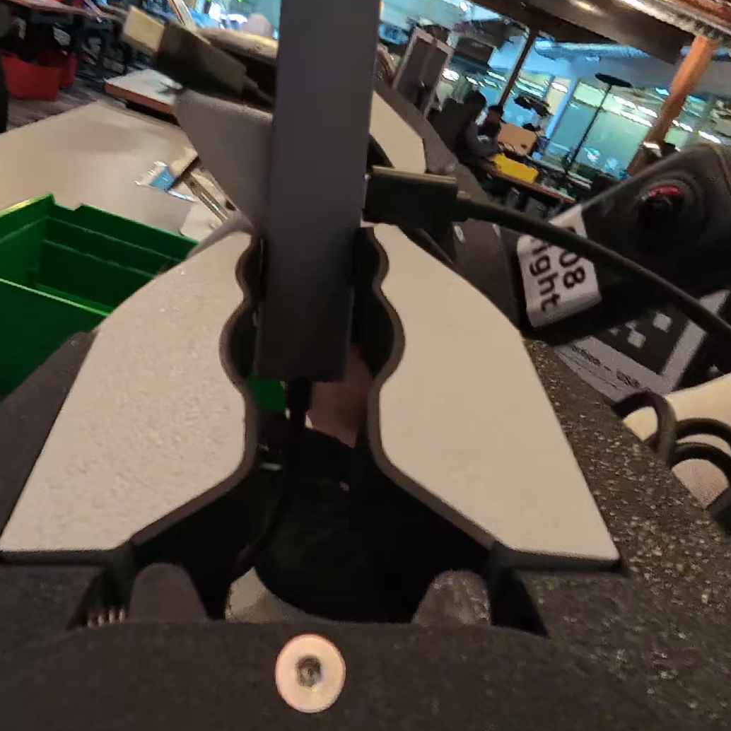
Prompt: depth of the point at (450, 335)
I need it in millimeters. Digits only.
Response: 97

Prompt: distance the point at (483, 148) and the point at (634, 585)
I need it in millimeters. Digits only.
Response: 5073

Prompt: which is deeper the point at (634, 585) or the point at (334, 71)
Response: point at (334, 71)

